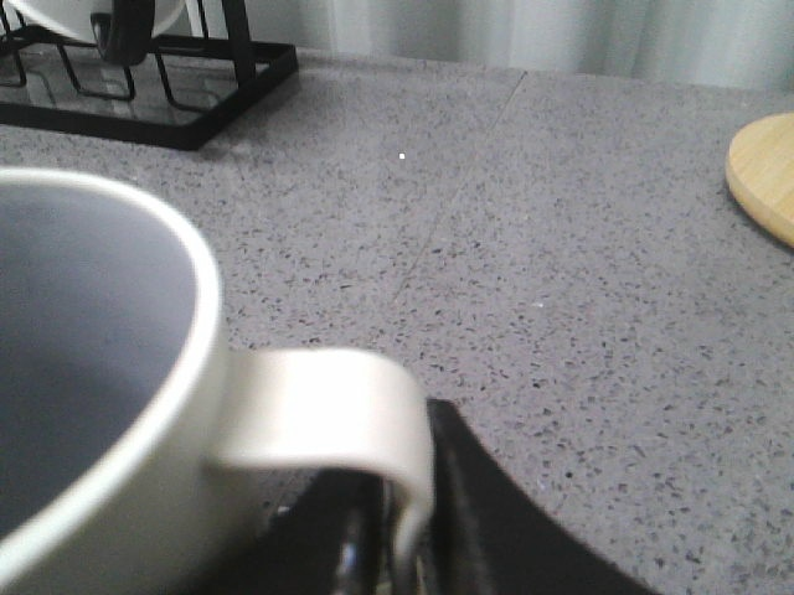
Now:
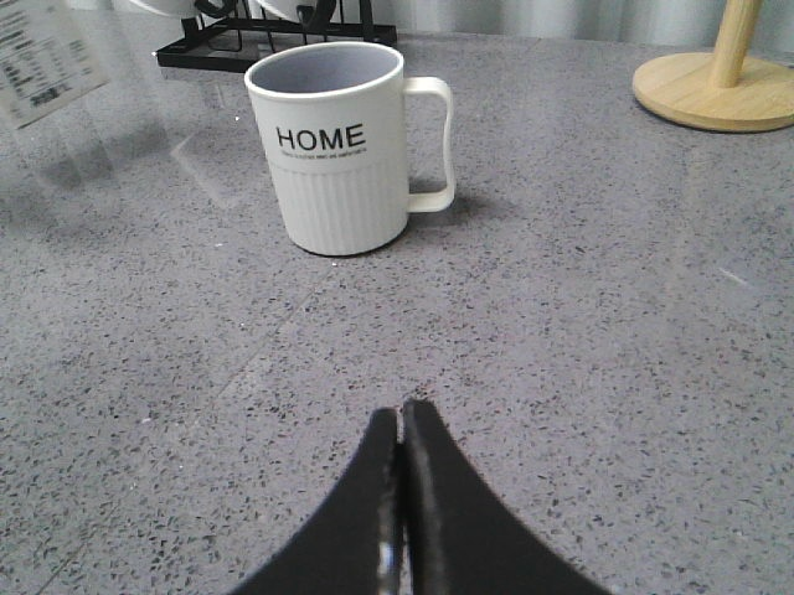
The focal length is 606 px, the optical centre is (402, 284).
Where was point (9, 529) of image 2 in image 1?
out of view
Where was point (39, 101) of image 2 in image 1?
out of view
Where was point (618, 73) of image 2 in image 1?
[677, 144]
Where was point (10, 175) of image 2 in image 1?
out of view
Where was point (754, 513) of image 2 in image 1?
out of view
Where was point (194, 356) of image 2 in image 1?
out of view
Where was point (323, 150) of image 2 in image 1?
out of view
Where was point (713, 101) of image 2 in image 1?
out of view
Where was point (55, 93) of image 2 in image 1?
out of view
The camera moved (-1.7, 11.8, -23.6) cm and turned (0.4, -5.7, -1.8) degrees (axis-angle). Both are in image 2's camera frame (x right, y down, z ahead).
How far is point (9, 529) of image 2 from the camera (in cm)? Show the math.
In image 1: out of view, so can't triangulate
Depth ~ 22.2 cm
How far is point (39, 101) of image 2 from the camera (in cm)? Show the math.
In image 1: out of view, so can't triangulate
Depth ~ 42.5 cm
